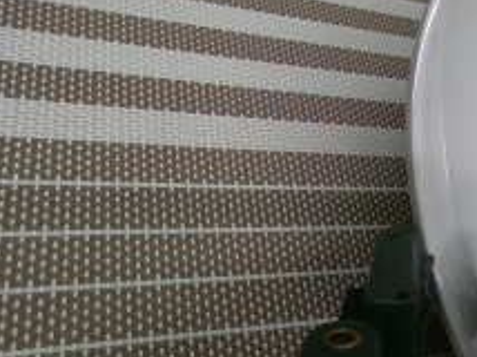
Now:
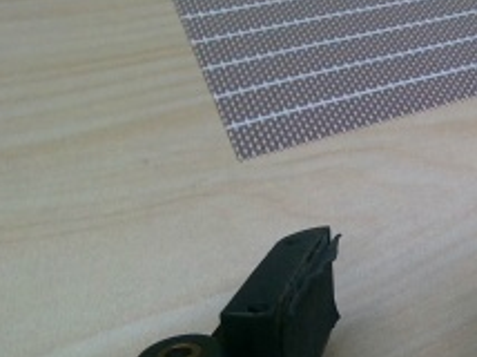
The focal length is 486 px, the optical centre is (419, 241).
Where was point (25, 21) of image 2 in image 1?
out of view
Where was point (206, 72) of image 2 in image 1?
out of view
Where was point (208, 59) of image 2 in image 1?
out of view
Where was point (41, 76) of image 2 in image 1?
out of view
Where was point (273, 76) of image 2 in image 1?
out of view
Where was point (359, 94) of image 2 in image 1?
out of view
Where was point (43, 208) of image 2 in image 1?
out of view
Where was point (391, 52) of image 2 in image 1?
out of view
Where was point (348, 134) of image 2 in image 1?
out of view
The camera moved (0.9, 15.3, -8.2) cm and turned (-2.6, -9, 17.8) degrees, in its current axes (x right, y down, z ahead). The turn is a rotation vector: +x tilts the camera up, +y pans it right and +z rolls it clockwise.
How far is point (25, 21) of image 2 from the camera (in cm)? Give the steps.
In image 1: out of view, so can't triangulate
Depth by eye ~ 15.0 cm
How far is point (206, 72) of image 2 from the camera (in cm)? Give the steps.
In image 1: out of view, so can't triangulate
Depth by eye ~ 14.8 cm
